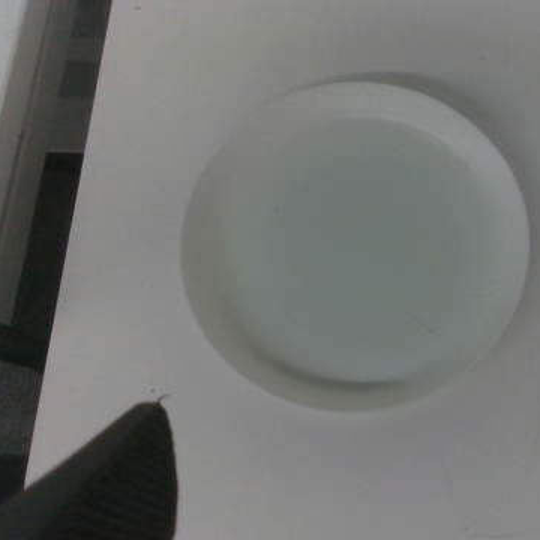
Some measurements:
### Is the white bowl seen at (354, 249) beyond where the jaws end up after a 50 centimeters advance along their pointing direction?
No

